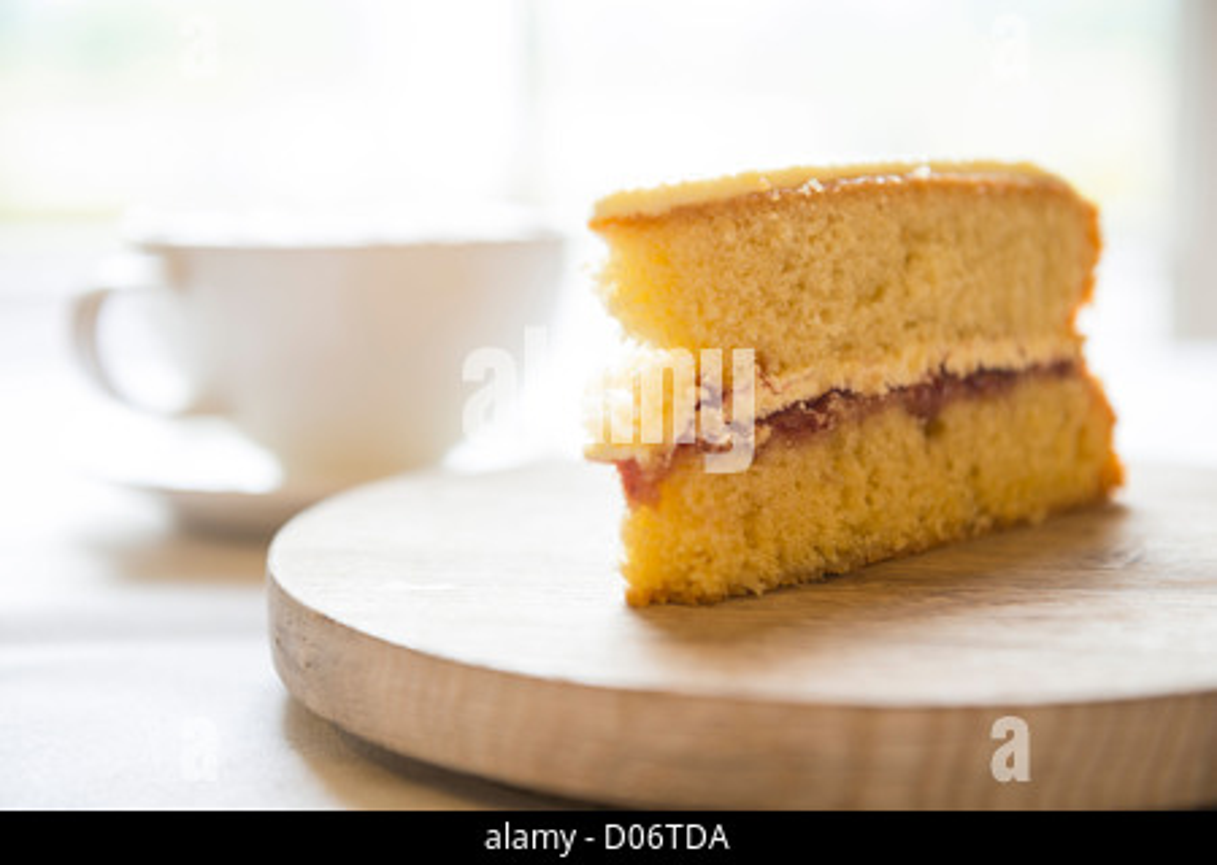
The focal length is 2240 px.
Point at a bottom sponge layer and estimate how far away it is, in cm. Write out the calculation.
Pixel: (872, 490)
Edge pixels: (628, 555), (1110, 425)
Span in pixels = √((1110 - 628)² + (555 - 425)²) = 499 px
True span ≈ 9.5 cm
Depth = focal length · true span / span in pixels = 2240 · 9.5 / 499 = 42.6 cm
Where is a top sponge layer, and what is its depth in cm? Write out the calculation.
Pixel: (858, 271)
Edge pixels: (604, 271), (1091, 271)
Span in pixels = 1091 - 604 = 487 px
True span ≈ 9.2 cm
Depth = focal length · true span / span in pixels = 2240 · 9.2 / 487 = 42.3 cm
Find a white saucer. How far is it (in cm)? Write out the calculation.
Pixel: (196, 471)
Edge pixels: (71, 441), (339, 490)
Span in pixels = √((339 - 71)² + (490 - 441)²) = 272 px
True span ≈ 5.9 cm
Depth = focal length · true span / span in pixels = 2240 · 5.9 / 272 = 48.6 cm
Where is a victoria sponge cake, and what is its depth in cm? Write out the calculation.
Pixel: (842, 368)
Edge pixels: (593, 439), (1091, 293)
Span in pixels = √((1091 - 593)² + (439 - 293)²) = 519 px
True span ≈ 9.7 cm
Depth = focal length · true span / span in pixels = 2240 · 9.7 / 519 = 41.9 cm
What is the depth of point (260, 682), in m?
0.389
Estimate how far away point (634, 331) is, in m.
0.394
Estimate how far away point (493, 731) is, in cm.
33.2
